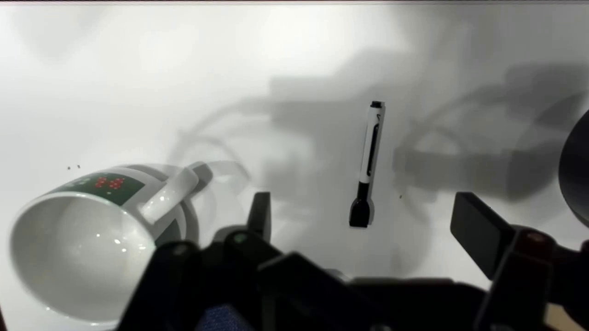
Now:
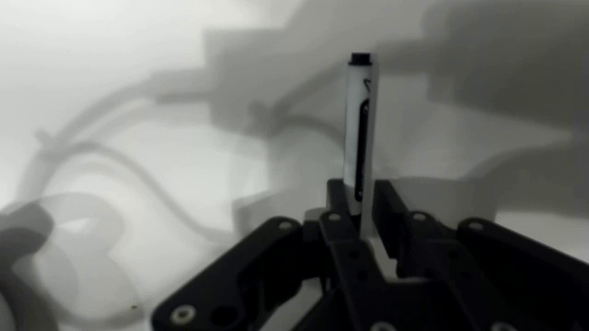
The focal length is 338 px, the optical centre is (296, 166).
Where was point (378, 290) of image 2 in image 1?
on the gripper
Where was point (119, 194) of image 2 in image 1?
[250, 163]
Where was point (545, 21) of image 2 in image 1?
[475, 93]
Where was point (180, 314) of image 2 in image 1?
on the gripper
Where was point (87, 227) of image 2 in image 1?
[229, 179]
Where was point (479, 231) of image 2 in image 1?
on the gripper
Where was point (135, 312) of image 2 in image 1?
hidden
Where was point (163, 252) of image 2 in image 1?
hidden
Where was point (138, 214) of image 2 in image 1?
[257, 175]
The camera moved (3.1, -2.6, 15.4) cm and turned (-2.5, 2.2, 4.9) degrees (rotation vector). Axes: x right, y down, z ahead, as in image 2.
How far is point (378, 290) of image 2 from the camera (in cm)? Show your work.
Same point in image 1: it moves with the camera, so can't triangulate
Depth ≈ 8.2 cm
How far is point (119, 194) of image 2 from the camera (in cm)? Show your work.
Same point in image 1: (250, 163)
Lens distortion: small
Corrected for the turn = (250, 163) rotated by (2.5, -2.2, -4.9) degrees = (236, 153)
Shift in x = 236 - 119 = 117 px
Pixels from centre = 236 - 296 = -60 px
Depth = (focal length * move right - pixels from centre * move ahead) / shift = (338 * 3.1 - (-60) * 15.4) / 117 = (1047.8 - (-924)) / 117 = 1971.8 / 117 = 16.9 cm
